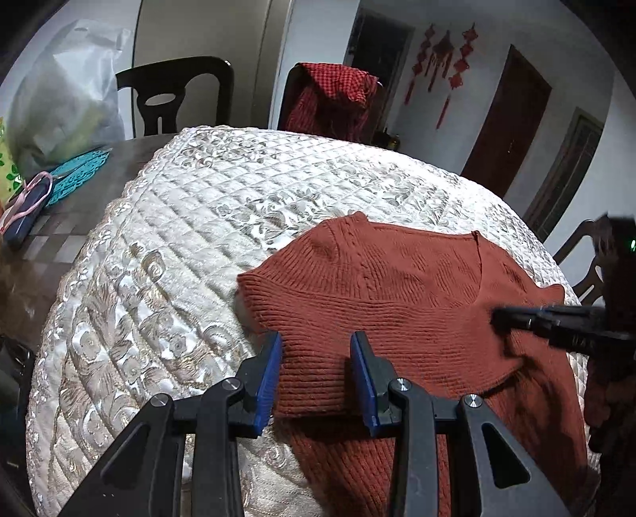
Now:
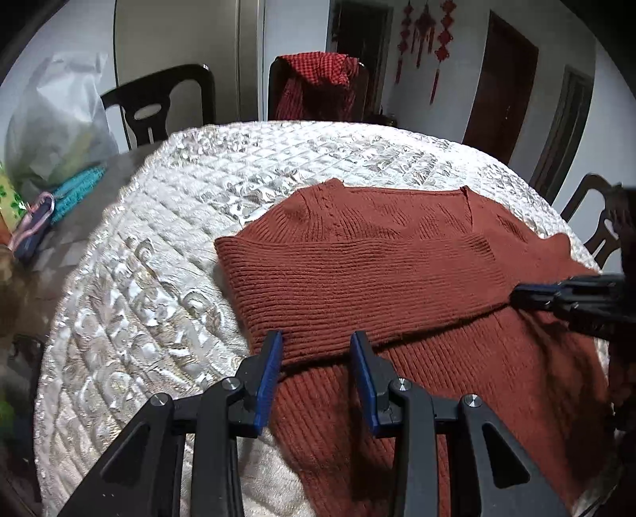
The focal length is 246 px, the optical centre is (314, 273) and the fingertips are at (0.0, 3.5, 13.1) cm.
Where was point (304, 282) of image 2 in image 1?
[328, 337]
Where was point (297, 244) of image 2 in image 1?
[324, 294]
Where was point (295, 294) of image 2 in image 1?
[319, 346]
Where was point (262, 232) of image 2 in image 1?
[289, 265]
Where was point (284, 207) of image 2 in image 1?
[310, 238]
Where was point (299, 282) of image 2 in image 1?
[323, 336]
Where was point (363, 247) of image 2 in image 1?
[388, 310]
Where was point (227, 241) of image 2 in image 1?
[249, 280]
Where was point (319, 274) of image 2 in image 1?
[342, 332]
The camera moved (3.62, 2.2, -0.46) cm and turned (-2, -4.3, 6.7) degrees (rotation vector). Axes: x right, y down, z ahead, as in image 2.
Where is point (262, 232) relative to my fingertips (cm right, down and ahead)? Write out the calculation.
Match in image 1: (289, 265)
Lens distortion: small
Corrected for the turn = (289, 265) rotated by (2, 4.3, -6.7) degrees = (306, 258)
Parallax in x = 306 - 262 = 44 px
Pixels from centre = 306 - 314 = -8 px
Depth = (focal length * move right - pixels from centre * move ahead) / parallax = (246 * 3.62 - (-8) * (-0.46)) / 44 = (890.52 - 3.68) / 44 = 886.84 / 44 = 20.2 cm
Right of the camera: about -4.4 cm
Down from the camera: about -3.5 cm
From the fingertips = (right, down, depth) - fingertips = (-4.4, -3.5, 20.2) - (0.0, 3.5, 13.1) = (-4.4, -7.0, 7.1) cm
Would closing now pinch that exact spot? no
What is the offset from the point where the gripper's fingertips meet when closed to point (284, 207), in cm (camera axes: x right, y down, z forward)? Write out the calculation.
Match in image 1: (310, 238)
Lens distortion: small
Corrected for the turn = (310, 238) rotated by (2, 4.3, -6.7) degrees = (324, 229)
Parallax in x = 324 - 284 = 40 px
Pixels from centre = 324 - 314 = 10 px
Depth = (focal length * move right - pixels from centre * move ahead) / parallax = (246 * 3.62 - 10 * (-0.46)) / 40 = (890.52 - (-4.6)) / 40 = 895.12 / 40 = 22.4 cm
Right of the camera: about -2.9 cm
Down from the camera: about -6.2 cm
From the fingertips = (right, down, depth) - fingertips = (-2.9, -6.2, 22.4) - (0.0, 3.5, 13.1) = (-2.9, -9.7, 9.3) cm
Would closing now pinch that exact spot? no
